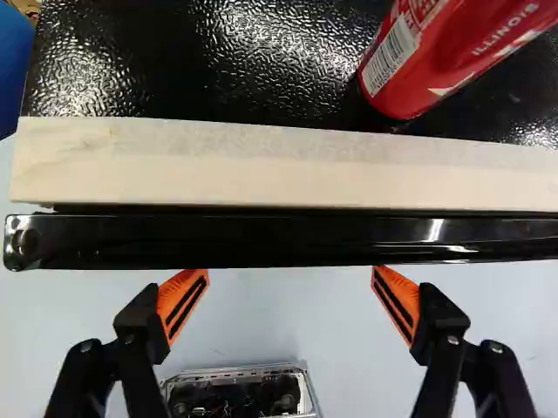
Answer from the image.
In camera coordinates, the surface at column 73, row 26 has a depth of 13 cm.
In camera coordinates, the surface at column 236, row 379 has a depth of 80 cm.
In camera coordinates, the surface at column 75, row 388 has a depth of 8 cm.
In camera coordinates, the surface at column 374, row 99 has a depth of 13 cm.
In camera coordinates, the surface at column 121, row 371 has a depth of 9 cm.
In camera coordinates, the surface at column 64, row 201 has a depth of 12 cm.
